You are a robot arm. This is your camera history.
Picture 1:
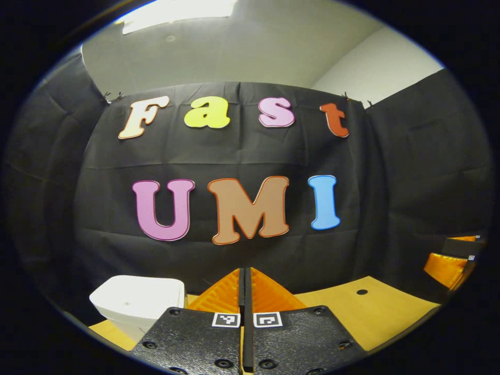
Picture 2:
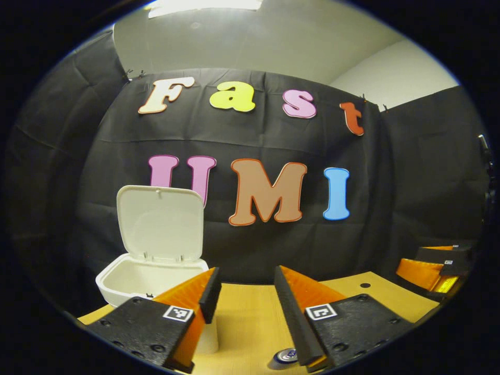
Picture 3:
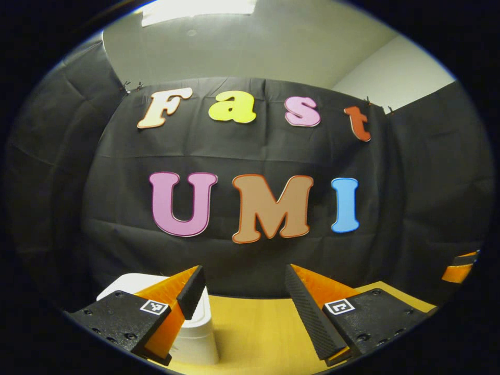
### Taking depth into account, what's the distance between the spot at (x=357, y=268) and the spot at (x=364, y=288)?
15.1 centimeters

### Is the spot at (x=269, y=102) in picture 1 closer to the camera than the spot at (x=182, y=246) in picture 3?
No

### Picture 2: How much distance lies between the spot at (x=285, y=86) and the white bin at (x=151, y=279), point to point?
109.5 centimeters

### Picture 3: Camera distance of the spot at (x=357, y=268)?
60.4 centimeters

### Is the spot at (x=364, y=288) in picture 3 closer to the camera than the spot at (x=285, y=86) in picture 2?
Yes

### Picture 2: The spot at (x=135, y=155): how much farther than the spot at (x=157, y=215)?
32.6 centimeters

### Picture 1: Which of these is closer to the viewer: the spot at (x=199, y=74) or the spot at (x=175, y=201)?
The spot at (x=175, y=201)

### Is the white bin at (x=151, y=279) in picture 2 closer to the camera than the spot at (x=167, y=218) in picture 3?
Yes

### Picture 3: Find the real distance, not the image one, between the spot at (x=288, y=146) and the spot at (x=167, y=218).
63.5 centimeters

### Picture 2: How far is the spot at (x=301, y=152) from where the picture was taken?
72.0 centimeters

